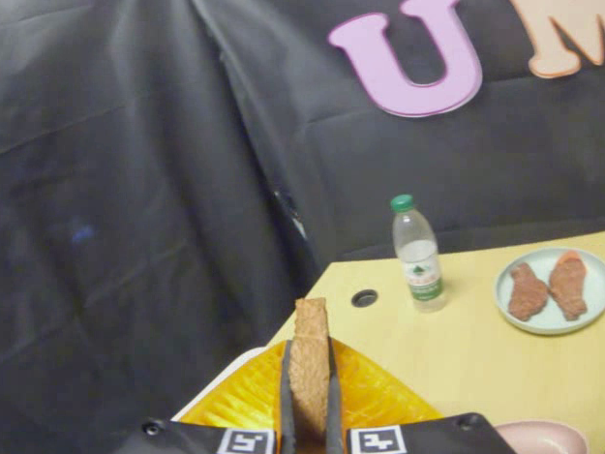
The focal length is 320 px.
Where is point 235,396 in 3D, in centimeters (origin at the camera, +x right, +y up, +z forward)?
(-2.3, -6.5, 9.0)

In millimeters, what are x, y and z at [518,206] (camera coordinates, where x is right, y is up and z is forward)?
(458, 47, 561)

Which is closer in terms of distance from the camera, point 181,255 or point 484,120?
point 484,120

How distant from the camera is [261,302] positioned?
31.43 inches

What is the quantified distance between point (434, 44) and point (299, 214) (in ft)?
1.815

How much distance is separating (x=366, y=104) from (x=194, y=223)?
49.4 centimetres

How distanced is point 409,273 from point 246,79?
0.591 meters

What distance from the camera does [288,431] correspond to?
0.230 ft

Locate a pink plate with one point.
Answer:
(557, 444)

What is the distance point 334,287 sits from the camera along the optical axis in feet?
2.179

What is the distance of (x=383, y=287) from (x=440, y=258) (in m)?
0.134

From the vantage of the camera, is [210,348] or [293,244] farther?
[293,244]

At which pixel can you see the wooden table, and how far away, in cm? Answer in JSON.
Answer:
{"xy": [479, 362], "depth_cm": 33.4}

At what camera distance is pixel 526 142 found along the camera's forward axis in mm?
480

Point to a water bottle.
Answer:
[418,254]

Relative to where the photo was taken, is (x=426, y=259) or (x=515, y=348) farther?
(x=426, y=259)

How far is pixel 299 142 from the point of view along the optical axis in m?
0.726

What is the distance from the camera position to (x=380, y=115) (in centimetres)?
60.9

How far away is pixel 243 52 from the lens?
0.630m

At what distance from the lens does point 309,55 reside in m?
0.594
